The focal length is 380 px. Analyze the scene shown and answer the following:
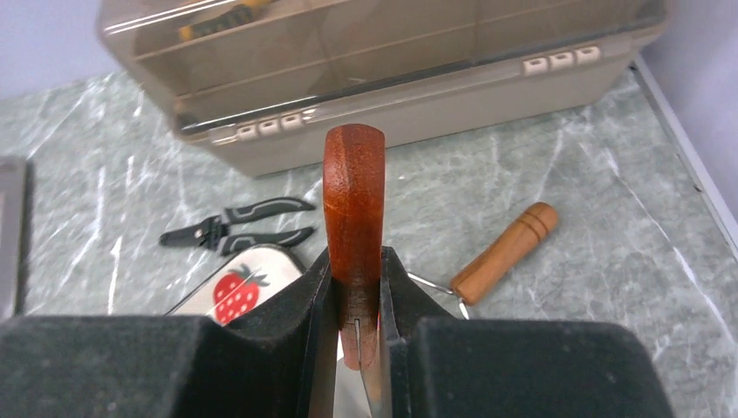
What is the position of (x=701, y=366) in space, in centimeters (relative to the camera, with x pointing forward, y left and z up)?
(29.3, -25.6, -12.5)

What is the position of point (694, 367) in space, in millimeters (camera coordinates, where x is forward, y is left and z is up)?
(294, -251, -126)

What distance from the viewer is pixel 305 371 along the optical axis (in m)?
0.068

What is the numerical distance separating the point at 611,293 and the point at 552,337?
1.159 feet

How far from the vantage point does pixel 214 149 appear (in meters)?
0.352

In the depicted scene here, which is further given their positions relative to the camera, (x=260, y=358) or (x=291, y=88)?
(x=291, y=88)

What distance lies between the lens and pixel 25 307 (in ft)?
1.381

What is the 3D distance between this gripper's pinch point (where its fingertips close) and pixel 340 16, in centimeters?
18.2

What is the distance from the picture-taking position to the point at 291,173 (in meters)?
0.428

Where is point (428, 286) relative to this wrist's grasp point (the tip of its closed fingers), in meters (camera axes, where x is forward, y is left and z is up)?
(0.203, -0.055, -0.056)

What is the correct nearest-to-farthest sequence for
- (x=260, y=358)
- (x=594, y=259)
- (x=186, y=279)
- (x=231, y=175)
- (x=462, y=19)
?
1. (x=260, y=358)
2. (x=462, y=19)
3. (x=594, y=259)
4. (x=186, y=279)
5. (x=231, y=175)

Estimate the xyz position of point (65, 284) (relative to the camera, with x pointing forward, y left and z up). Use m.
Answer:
(0.424, 0.353, -0.088)

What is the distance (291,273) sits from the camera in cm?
36.4

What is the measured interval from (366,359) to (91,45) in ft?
1.996

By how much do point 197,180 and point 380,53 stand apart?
28.4 cm

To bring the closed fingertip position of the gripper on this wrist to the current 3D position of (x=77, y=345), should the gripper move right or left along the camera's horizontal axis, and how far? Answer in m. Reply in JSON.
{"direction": "left", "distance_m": 0.020}

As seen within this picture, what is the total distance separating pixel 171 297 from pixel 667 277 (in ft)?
1.558

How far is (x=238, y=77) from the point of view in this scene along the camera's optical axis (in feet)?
0.946

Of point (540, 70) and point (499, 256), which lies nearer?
point (540, 70)

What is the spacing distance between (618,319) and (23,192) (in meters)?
0.692

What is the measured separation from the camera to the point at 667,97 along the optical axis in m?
0.421

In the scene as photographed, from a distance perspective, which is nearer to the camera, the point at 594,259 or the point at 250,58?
the point at 250,58

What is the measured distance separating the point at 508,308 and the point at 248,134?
0.271 meters

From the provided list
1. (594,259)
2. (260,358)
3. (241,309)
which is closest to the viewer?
(260,358)

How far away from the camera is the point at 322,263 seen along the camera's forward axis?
0.119m

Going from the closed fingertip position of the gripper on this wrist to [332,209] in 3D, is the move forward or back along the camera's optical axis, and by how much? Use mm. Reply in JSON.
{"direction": "back", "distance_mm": 62}

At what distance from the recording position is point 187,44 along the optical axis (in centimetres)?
25.9
